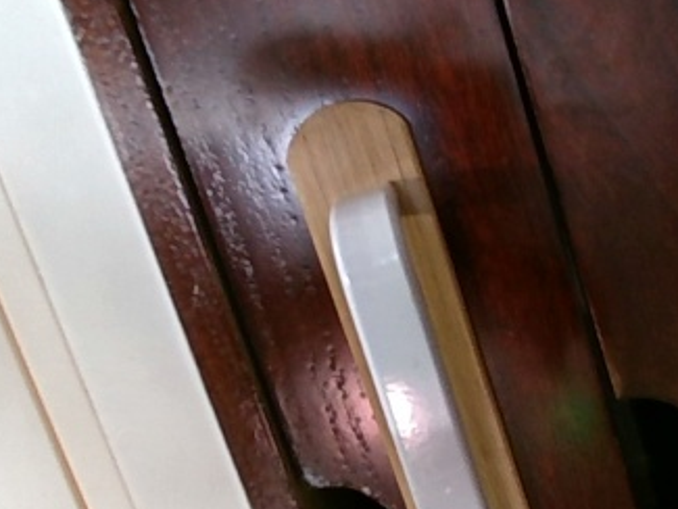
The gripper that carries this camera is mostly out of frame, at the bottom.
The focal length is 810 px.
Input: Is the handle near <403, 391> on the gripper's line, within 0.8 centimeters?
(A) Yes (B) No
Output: (B) No
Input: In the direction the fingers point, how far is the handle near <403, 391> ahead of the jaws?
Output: 0.5 centimeters.
